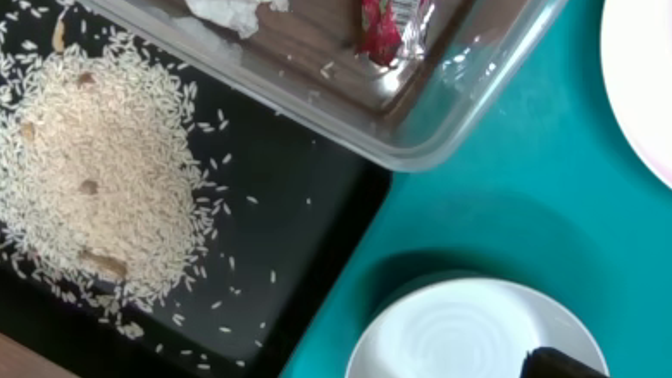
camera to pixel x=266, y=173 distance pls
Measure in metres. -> 0.304 metres
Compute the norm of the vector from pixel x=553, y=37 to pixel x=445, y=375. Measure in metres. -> 0.187 metres
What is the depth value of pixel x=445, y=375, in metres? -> 0.323 metres
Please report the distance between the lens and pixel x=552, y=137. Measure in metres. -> 0.302 metres
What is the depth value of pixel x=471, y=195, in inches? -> 12.1 inches
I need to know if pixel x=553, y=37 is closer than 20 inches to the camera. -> Yes
